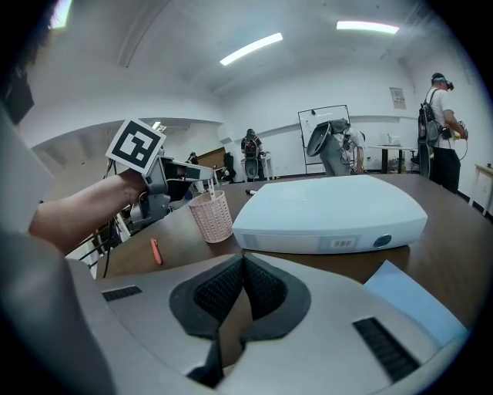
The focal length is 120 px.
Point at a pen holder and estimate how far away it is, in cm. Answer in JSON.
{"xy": [211, 213], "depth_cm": 23.2}
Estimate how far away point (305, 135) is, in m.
2.472
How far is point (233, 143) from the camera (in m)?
3.565
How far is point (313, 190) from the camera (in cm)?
23.4
